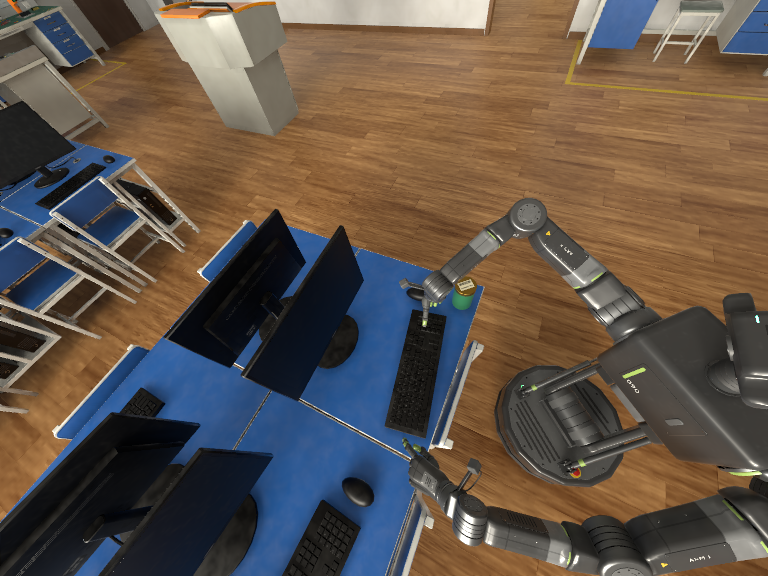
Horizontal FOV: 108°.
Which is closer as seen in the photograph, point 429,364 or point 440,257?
point 429,364

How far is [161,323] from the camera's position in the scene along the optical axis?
2.139 metres

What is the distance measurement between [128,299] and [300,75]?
384.2 cm

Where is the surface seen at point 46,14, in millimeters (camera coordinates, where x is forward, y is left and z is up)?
(4536, 5466, 4429)

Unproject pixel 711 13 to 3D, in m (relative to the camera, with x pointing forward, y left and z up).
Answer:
(2.831, -3.311, 2.775)

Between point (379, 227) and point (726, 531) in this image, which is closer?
point (726, 531)

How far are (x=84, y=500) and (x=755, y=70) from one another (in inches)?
230.66

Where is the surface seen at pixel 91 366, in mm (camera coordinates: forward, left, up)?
(2015, 2104, -565)

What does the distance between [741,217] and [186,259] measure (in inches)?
172.44

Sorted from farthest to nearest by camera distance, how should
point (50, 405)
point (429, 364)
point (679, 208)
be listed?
point (679, 208)
point (50, 405)
point (429, 364)

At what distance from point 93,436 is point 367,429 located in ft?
2.224

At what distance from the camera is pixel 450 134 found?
297.3 centimetres

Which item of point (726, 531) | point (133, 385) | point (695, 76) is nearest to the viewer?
point (726, 531)

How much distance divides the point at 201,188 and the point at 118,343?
5.624ft

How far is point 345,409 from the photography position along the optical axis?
965 millimetres

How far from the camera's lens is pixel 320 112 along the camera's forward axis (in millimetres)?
3515

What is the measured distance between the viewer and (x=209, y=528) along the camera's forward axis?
697mm

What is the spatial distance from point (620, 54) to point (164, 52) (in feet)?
24.629

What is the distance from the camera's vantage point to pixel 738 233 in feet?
6.519

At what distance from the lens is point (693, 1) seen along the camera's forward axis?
295.4 cm

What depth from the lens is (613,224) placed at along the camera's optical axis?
214.6 centimetres

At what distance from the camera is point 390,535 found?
78.1 cm

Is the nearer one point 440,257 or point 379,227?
point 440,257
